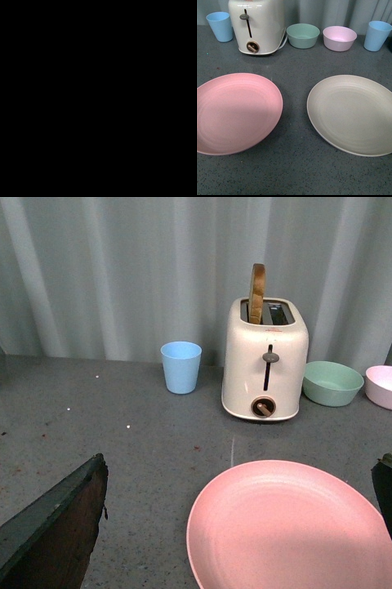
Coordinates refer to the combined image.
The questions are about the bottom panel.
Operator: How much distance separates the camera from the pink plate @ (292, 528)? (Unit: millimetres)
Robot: Estimated at 381 mm.
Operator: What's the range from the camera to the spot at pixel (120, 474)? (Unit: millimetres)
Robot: I'd estimate 458 mm.
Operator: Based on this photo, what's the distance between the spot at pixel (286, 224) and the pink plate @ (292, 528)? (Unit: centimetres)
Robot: It comes to 54.8 cm.
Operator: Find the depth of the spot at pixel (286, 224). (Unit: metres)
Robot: 0.623 m from the camera.
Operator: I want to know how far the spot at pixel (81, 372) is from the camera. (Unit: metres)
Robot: Estimated at 0.736 m.
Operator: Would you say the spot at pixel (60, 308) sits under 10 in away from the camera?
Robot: No.
